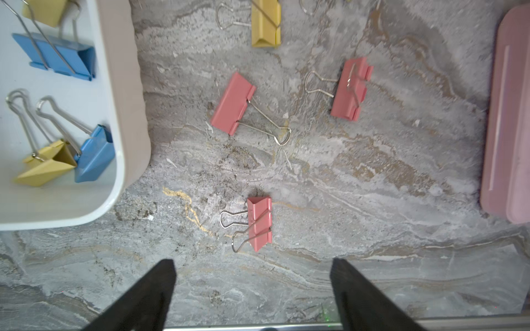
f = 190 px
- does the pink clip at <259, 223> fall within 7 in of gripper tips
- yes
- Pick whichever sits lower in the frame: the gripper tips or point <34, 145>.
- the gripper tips
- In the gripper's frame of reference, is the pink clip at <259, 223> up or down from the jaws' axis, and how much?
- down: 2.2 in
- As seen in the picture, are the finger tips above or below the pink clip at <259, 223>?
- below
